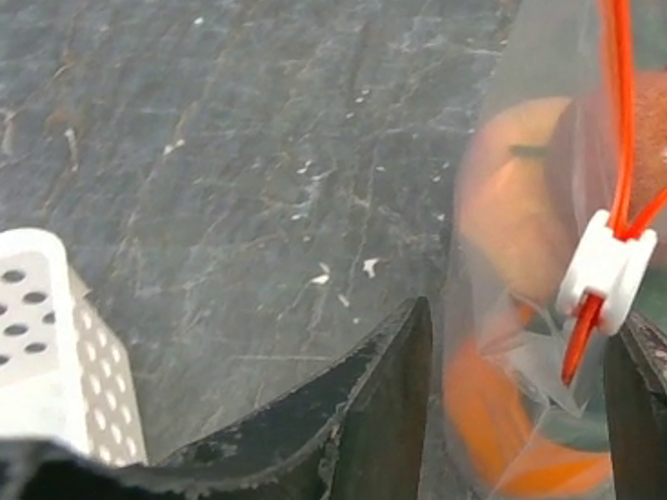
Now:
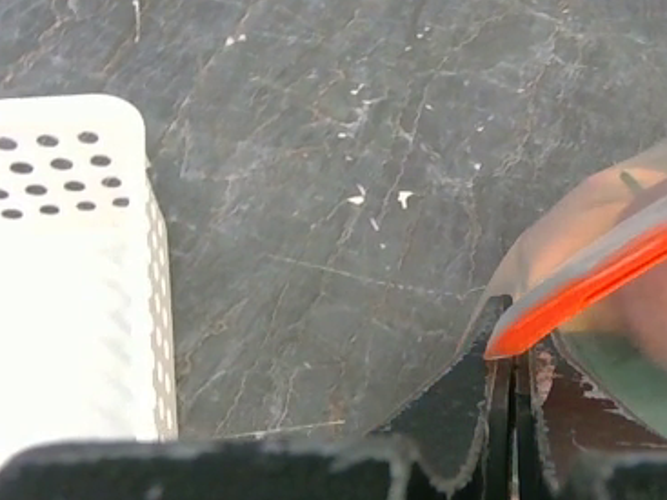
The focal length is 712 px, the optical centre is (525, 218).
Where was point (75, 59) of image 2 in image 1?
[14, 202]
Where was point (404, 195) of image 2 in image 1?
[369, 263]
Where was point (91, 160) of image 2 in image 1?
[25, 299]
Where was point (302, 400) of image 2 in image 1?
out of view
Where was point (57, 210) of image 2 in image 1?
[5, 358]
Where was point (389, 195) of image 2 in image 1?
[354, 267]
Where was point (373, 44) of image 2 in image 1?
[313, 119]
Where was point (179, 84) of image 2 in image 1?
[122, 204]
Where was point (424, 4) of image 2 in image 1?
[359, 68]
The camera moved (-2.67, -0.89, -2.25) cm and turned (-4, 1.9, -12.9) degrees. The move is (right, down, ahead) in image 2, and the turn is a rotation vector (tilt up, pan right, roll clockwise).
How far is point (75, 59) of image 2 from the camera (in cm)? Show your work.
Same point in image 1: (14, 202)
Lens distortion: too large to triangulate
Estimated depth ≈ 38.3 cm
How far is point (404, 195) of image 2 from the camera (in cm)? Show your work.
Same point in image 1: (369, 263)
Lens distortion: small
Without the rotation = (369, 263) rotated by (4, -1.9, 12.9) degrees = (344, 175)
Parallax in x = 344 - 404 = -60 px
Pixels from centre = 344 - 525 = -181 px
Depth = (focal length × move right - pixels from centre × move ahead) / parallax = (712 × (-2.67) - (-181) × (-2.25)) / (-60) = (-1901.04 - 407.25) / (-60) = -2308.29 / (-60) = 38.5 cm
